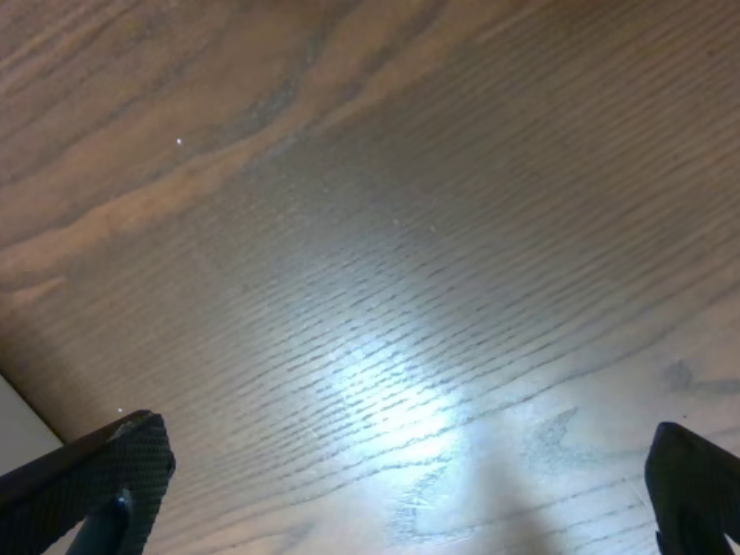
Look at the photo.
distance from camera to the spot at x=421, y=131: 213 millimetres
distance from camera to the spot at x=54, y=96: 218 millimetres
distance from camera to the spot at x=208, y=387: 260 millimetres
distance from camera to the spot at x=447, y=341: 245 millimetres
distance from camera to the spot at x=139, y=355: 256 millimetres
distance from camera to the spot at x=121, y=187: 229 millimetres
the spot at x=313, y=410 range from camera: 262 millimetres
